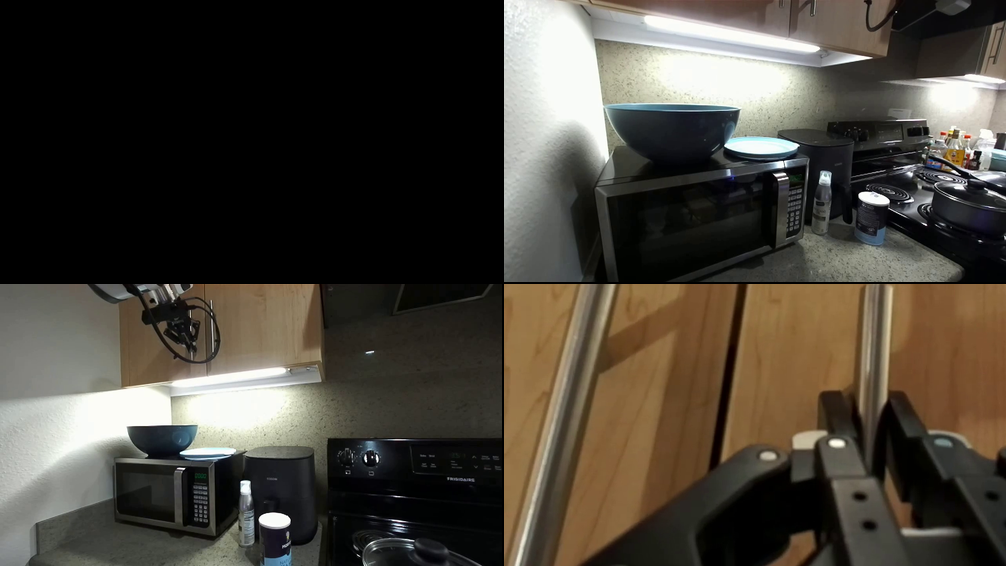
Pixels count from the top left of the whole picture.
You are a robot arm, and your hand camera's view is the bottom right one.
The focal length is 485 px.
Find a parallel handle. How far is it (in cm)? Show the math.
Pixel: (569, 406)
Endpoints: (546, 417), (583, 426)
Size in pixels = √((583 - 546)² + (426 - 417)²) = 38 px
Real size ≈ 1.1 cm
Distance = focal length · real size / size in pixels = 485 · 1.1 / 38 = 14.0 cm
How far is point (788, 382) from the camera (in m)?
0.191
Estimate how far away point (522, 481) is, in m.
0.161
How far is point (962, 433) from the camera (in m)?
0.202
